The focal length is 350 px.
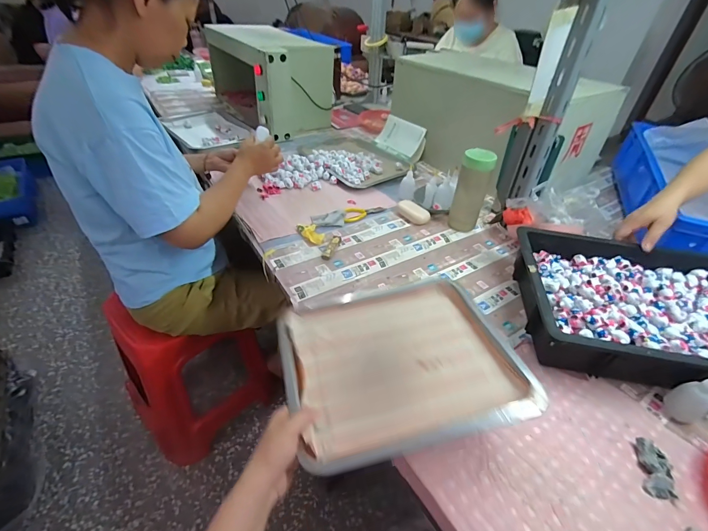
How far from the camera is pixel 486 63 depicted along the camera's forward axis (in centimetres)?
99.7

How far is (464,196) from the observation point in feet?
2.634

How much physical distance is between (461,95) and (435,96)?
0.103 metres

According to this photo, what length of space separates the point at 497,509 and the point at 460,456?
67mm

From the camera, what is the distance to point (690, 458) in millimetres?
462

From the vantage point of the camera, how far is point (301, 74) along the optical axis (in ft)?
3.724

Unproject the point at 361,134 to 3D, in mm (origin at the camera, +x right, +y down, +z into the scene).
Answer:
(27, -487, 1288)

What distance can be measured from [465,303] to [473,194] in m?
0.339

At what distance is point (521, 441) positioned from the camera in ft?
1.569

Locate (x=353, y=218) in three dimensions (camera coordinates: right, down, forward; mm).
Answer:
(-1, -116, 848)

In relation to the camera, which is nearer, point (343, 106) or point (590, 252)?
point (590, 252)

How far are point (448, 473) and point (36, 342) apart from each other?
1.607m

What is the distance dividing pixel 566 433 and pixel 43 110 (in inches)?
35.89

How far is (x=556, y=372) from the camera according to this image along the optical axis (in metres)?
0.565

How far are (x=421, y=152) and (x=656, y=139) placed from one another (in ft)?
2.262

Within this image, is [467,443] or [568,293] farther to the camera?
[568,293]

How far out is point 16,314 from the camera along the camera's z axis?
1.383 metres

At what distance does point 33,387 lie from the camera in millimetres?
1161

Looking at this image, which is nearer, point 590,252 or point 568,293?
point 568,293

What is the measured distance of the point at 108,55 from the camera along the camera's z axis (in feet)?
2.015

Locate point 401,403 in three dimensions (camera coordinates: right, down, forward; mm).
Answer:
(63, 185, 467)

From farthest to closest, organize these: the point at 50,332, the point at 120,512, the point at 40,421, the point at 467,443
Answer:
the point at 50,332 > the point at 40,421 > the point at 120,512 > the point at 467,443

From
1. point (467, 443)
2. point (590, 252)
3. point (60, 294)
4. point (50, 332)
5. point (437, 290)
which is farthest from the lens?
point (60, 294)
